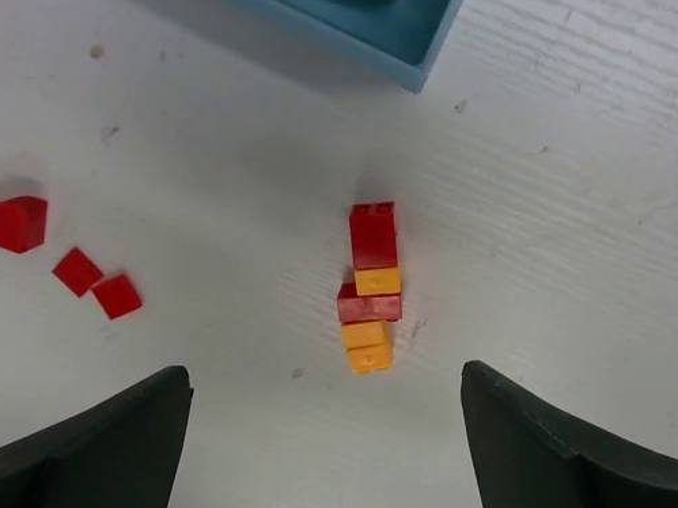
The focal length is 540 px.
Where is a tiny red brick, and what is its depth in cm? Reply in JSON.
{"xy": [76, 272], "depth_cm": 22.4}
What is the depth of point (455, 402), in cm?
22.9
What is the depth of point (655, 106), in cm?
17.5
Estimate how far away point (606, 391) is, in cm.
21.8
